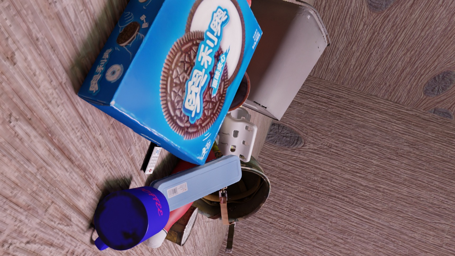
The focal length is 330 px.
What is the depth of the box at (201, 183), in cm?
66.6
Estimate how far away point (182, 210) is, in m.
0.65
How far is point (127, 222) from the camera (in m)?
0.45
